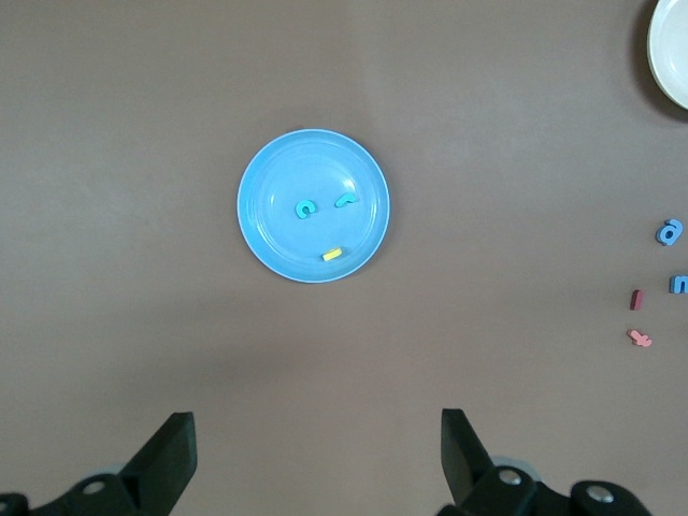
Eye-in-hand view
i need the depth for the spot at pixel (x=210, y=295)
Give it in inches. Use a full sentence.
The distance from the camera to the spot at pixel (x=210, y=295) is 22.7 inches.
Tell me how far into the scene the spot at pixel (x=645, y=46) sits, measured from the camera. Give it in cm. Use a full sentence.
In camera coordinates, the spot at pixel (x=645, y=46) has a depth of 53.9 centimetres.
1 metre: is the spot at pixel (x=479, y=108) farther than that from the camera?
no
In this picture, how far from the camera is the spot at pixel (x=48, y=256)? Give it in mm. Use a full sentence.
In this image, the depth of the spot at pixel (x=48, y=256) is roughly 569 millimetres.
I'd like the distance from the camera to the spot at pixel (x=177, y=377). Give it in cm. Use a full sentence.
Seen from the camera, the spot at pixel (x=177, y=377) lies at a depth of 59.4 centimetres.
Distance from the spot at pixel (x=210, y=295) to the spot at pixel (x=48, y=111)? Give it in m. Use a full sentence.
A straight line from the spot at pixel (x=48, y=111) to the spot at pixel (x=210, y=295) would be 0.319 metres long.
